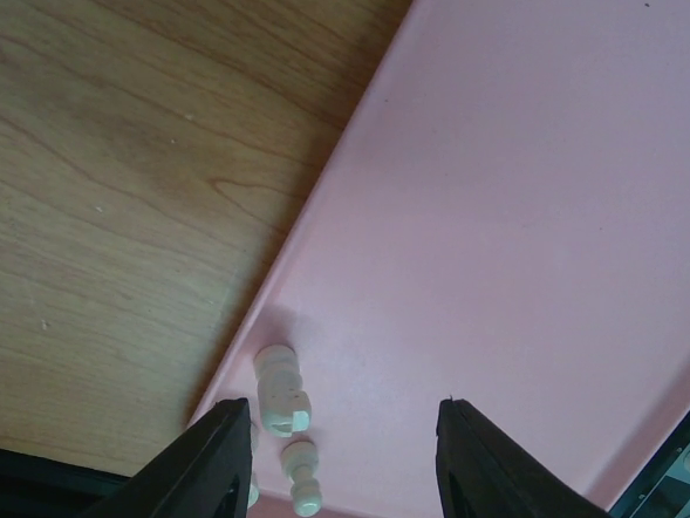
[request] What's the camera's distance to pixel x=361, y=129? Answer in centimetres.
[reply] 15.3 centimetres
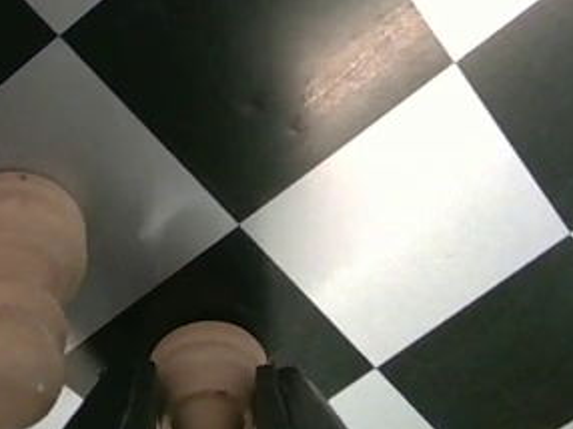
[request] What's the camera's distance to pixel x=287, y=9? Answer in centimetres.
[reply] 8.3 centimetres
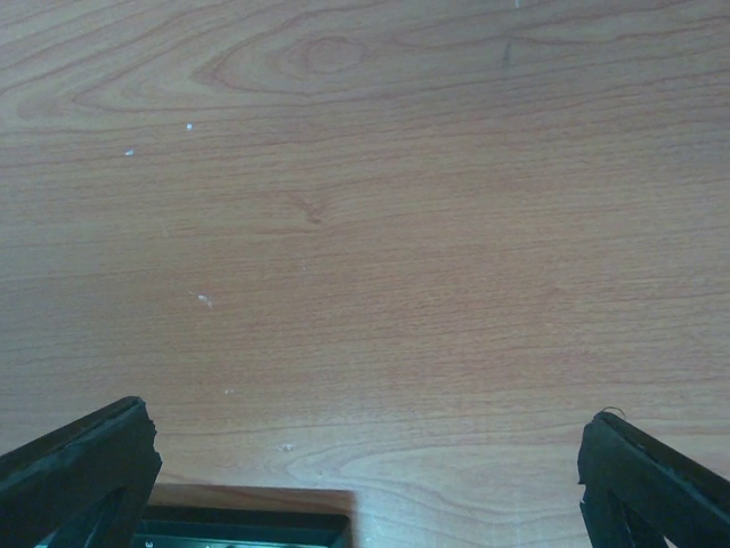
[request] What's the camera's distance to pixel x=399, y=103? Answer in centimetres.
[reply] 20.0 centimetres
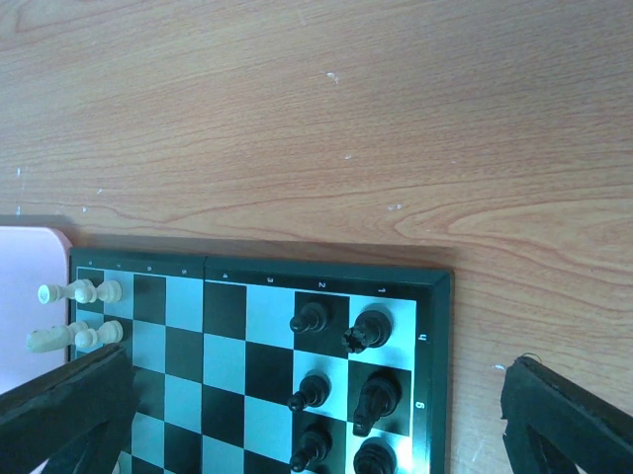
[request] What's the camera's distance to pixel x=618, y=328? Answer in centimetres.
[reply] 15.7 centimetres
